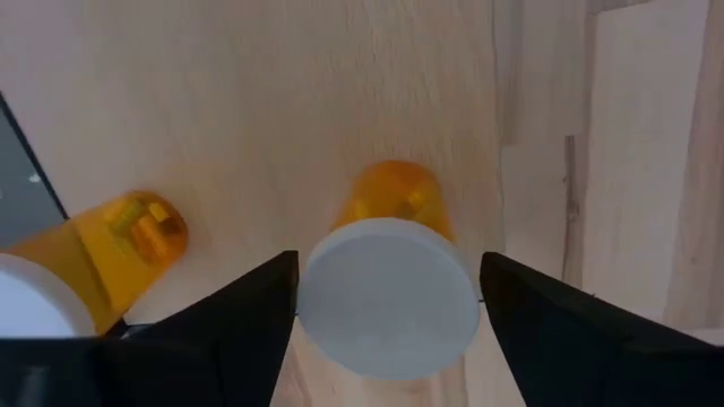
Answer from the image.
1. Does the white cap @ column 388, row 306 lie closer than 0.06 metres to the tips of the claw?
yes
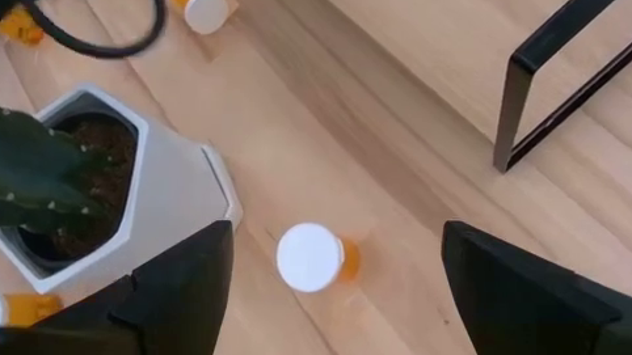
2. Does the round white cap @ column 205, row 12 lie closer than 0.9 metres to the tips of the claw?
yes
